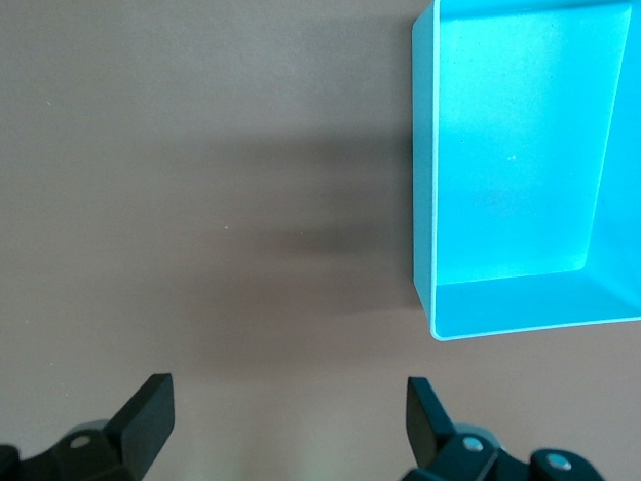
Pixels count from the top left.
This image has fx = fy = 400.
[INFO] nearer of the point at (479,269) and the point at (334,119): The point at (334,119).
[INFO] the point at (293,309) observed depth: 19.8 inches.
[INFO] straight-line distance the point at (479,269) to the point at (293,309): 9.4 inches.
